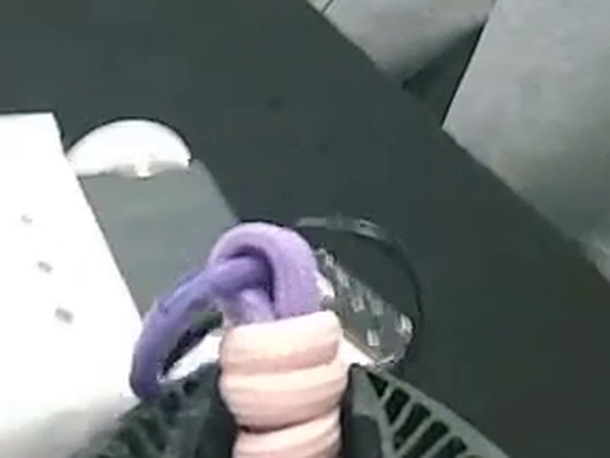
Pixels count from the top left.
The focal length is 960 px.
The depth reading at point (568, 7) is 0.592 m.
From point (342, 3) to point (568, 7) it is 0.185 m.
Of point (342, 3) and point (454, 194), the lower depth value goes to point (454, 194).
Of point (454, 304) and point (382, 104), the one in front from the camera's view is point (454, 304).
